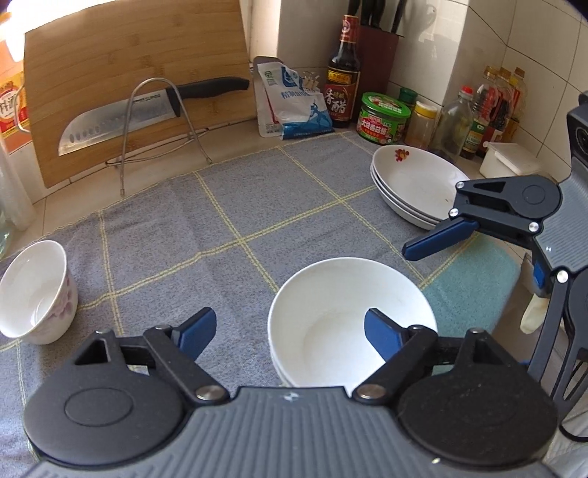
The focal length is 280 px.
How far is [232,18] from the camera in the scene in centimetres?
32.0

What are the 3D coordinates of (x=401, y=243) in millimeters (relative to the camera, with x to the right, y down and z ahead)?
(135, -4, 318)

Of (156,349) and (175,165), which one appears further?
(175,165)

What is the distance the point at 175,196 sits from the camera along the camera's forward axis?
33.2 centimetres

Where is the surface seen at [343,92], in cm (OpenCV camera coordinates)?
(10.1, -30.1, 46.8)

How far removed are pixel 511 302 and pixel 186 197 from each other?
454mm

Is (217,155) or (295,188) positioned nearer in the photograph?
(295,188)

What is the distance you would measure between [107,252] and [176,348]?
0.254 meters

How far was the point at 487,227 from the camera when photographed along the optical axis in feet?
0.477

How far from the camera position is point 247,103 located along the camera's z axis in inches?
15.63

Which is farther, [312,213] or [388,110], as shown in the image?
[388,110]

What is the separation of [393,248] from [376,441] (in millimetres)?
295

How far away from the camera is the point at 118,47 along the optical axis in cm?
24.5

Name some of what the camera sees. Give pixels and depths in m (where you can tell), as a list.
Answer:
- teal cloth [474, 291]: 0.278 m
- cutting board [136, 74]: 0.280 m
- grey checked cloth [228, 228]: 0.310 m
- salt bag [294, 103]: 0.445 m
- flowered bowl [35, 291]
- knife [147, 110]: 0.306 m

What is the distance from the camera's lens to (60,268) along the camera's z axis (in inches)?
8.25

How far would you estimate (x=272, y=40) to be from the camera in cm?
43.4

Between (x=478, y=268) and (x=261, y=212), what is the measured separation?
0.295 metres

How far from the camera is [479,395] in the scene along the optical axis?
0.048 m
